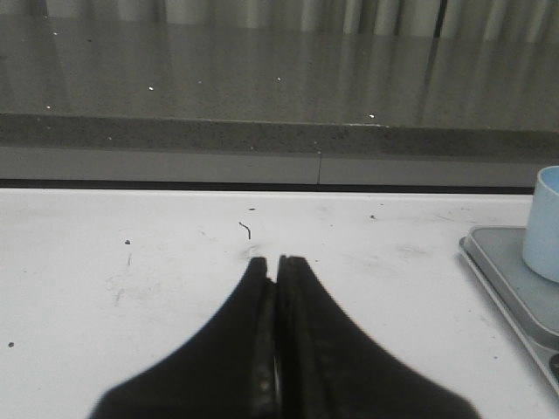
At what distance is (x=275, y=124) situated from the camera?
50.9 centimetres

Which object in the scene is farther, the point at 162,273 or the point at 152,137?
the point at 152,137

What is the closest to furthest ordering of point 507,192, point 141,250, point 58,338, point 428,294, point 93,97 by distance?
point 58,338, point 428,294, point 141,250, point 93,97, point 507,192

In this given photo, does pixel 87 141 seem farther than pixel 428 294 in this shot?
Yes

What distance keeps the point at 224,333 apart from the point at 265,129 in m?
0.443

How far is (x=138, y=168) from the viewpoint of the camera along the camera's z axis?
53.5 cm

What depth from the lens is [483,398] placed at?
0.309m

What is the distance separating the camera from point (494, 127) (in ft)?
1.770

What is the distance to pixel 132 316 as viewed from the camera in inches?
14.09

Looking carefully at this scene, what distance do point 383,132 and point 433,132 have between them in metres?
0.063

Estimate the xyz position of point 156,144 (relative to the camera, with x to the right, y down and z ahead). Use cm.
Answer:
(-14.8, -5.5, 51.5)

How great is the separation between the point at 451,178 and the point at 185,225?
35.5 centimetres

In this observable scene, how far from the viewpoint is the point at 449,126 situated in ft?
1.748

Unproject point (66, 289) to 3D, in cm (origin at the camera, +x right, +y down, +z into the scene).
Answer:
(-18.8, 8.8, 38.1)

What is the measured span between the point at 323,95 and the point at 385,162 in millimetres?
137

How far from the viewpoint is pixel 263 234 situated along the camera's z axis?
0.473m

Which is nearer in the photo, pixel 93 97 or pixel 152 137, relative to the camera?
pixel 152 137

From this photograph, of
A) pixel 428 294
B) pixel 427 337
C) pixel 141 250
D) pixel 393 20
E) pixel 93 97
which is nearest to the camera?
pixel 427 337

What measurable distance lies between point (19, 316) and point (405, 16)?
3.490ft

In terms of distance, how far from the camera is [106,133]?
504 mm

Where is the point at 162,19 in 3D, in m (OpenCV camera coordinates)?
(-0.280, -0.407, 1.030)

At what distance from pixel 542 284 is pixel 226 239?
0.297 meters

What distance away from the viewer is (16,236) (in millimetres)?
443
